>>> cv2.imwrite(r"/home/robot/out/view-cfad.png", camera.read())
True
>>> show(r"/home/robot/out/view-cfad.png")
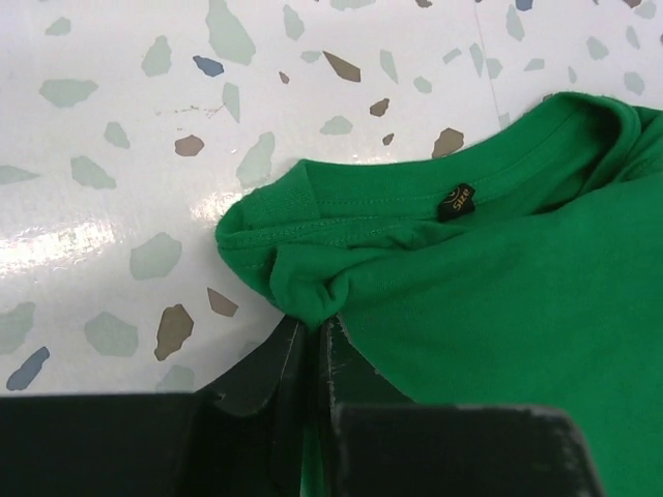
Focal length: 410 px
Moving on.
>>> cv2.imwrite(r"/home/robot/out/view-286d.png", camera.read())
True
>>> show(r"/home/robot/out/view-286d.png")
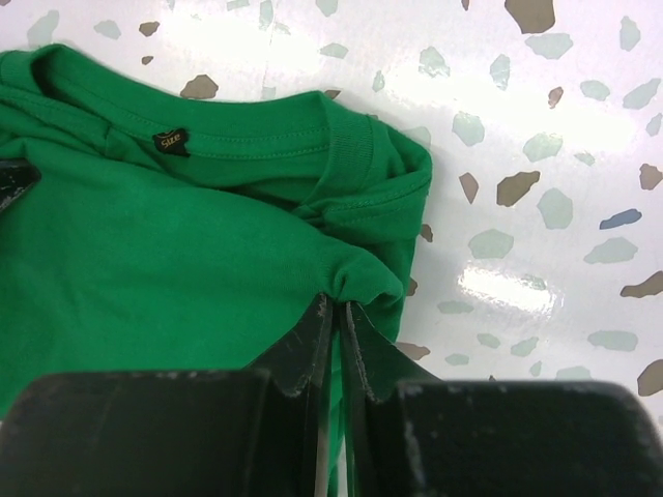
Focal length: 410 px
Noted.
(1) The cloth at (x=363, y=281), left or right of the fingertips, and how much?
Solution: 10 mm to the right
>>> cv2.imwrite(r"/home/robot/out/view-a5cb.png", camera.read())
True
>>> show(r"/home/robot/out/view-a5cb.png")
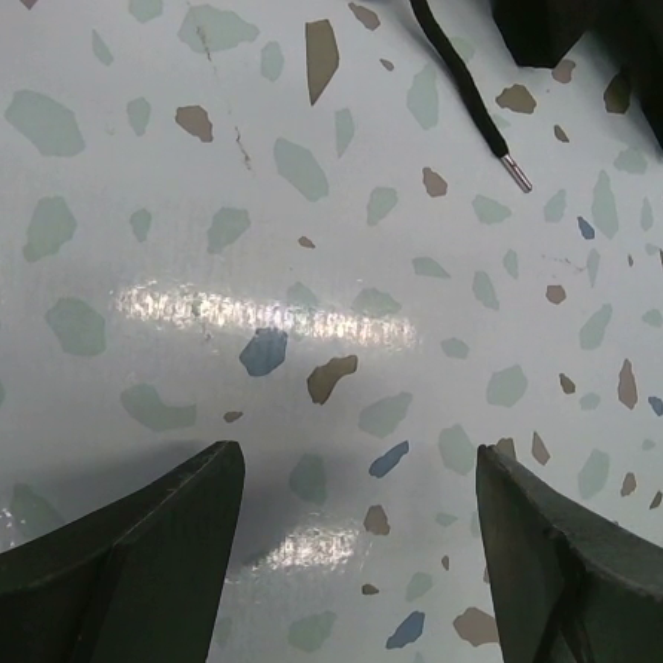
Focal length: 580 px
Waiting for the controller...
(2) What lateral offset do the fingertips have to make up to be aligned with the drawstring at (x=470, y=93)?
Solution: 37 mm to the right
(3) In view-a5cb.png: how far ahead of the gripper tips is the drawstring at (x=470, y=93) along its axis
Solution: 120 mm
